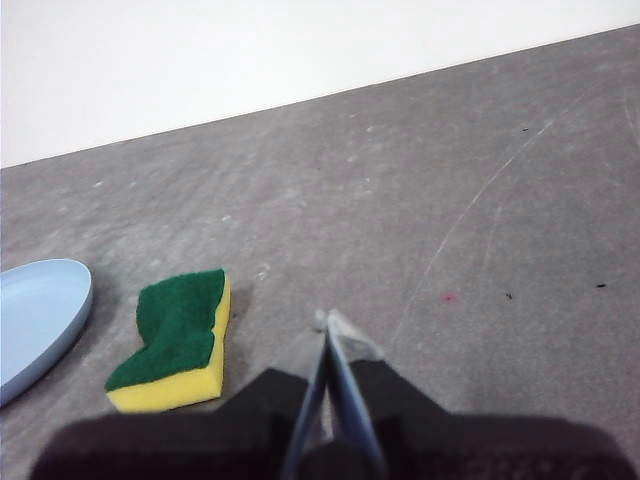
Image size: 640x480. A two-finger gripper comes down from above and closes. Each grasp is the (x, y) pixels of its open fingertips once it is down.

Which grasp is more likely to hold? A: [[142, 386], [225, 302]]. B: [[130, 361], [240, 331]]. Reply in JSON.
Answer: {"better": "B", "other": "too_narrow"}

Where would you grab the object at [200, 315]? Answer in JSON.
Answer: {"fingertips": [[132, 349], [240, 326]]}

